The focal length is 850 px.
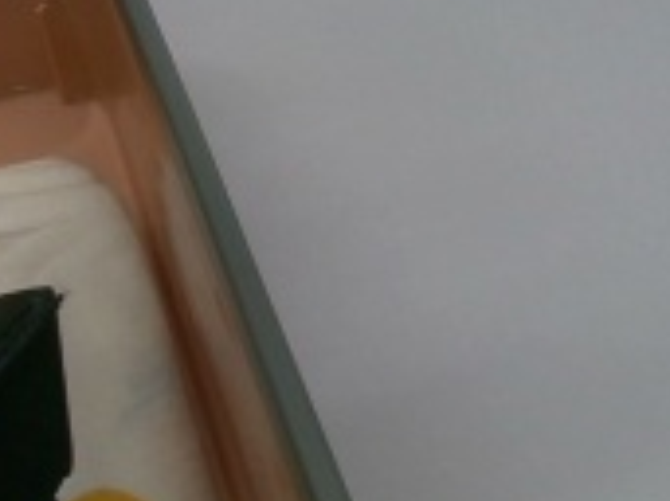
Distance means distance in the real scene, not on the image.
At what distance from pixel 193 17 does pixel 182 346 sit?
0.146 metres

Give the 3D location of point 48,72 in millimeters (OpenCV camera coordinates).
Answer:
(-90, -56, 270)

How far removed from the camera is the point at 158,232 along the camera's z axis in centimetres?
21.8

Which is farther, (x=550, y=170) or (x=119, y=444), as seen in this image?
(x=550, y=170)

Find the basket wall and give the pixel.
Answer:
(182,197)

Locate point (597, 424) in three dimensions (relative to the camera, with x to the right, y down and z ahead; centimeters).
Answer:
(6.5, 4.4, 21.0)

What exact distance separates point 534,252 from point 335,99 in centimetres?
8.5

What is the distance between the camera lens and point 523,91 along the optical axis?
0.284 metres

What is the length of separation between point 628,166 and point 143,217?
0.484 ft

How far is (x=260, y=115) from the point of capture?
0.909ft

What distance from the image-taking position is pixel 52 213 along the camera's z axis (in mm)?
214

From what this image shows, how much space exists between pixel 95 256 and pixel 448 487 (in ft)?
0.335

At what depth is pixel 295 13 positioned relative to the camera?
309 mm

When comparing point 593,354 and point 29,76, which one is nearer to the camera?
point 593,354

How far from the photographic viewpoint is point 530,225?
24.9 cm

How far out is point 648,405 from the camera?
214 mm

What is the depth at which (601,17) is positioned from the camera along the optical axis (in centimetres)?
30.8

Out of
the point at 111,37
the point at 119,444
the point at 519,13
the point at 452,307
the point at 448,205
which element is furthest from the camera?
the point at 519,13
